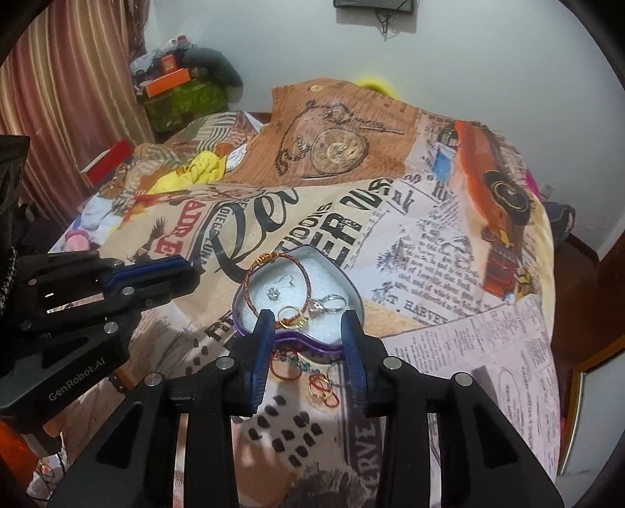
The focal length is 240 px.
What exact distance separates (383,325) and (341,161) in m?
0.386

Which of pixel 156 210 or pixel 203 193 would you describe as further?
pixel 203 193

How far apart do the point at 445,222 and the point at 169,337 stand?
377 mm

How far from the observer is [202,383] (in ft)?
0.217

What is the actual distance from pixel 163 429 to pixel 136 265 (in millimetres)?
99

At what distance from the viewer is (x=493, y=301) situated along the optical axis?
0.202 metres

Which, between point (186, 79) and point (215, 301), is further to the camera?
point (186, 79)

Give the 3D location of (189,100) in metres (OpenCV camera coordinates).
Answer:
(-0.715, -0.974, 1.136)

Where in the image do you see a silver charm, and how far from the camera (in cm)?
(326,305), 18.9 cm

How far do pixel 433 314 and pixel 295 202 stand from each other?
8.96 inches

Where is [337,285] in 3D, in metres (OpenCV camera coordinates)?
(0.027, 0.022, 0.197)

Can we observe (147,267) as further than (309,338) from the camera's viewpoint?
No

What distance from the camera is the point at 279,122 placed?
1.790 ft

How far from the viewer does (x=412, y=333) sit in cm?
19.2

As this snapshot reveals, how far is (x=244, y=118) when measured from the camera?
84.6 centimetres

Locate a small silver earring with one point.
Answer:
(273,291)

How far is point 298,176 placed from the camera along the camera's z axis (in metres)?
0.490

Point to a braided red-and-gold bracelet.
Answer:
[273,263]

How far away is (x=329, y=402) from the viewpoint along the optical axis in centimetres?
15.7

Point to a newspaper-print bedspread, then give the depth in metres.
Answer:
[429, 250], 0.246 metres

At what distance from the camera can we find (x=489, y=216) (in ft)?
1.274
